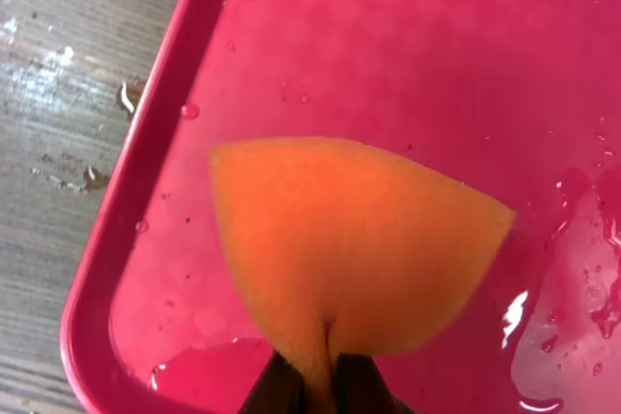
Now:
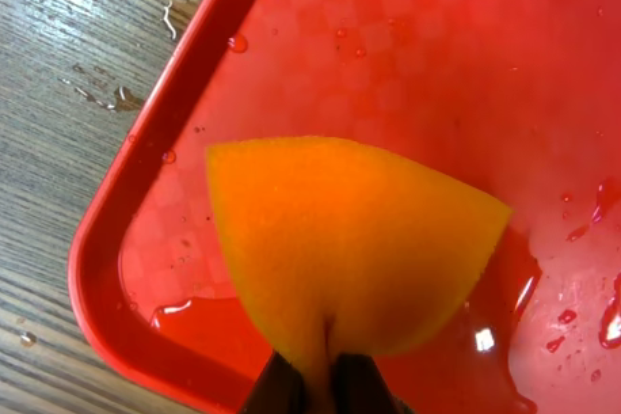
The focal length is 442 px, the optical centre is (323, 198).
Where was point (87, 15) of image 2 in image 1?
[49, 109]
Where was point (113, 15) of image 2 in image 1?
[72, 105]
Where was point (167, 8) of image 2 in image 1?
[121, 90]
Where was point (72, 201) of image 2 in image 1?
[59, 281]
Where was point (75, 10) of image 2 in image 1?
[37, 106]
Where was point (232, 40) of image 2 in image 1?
[184, 108]
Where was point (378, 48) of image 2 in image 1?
[322, 91]
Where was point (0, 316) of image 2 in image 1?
[6, 401]
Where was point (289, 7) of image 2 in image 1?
[232, 69]
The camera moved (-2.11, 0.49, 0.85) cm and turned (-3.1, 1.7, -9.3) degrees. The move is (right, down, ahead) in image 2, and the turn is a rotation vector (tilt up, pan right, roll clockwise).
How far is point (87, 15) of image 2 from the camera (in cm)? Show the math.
Same point in image 1: (49, 109)
Lens distortion: small
With the camera's turn undone = (49, 109) rotated by (3.1, -1.7, 9.3) degrees = (47, 36)
Disparity in x = 47 - 87 = -40 px
Pixels from centre = 47 - 323 = -276 px
Depth = (focal length · move right - pixels from centre · move ahead) / disparity = (442 · (-2.11) - (-276) · 0.85) / (-40) = (-932.62 - (-234.6)) / (-40) = -698.02 / (-40) = 17.5 cm
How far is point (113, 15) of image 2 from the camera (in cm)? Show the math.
Same point in image 1: (72, 105)
Lens distortion: small
With the camera's turn undone = (72, 105) rotated by (3.1, -1.7, 9.3) degrees = (71, 36)
Disparity in x = 71 - 113 = -42 px
Pixels from centre = 71 - 323 = -252 px
Depth = (focal length · move right - pixels from centre · move ahead) / disparity = (442 · (-2.11) - (-252) · 0.85) / (-42) = (-932.62 - (-214.2)) / (-42) = -718.42 / (-42) = 17.1 cm
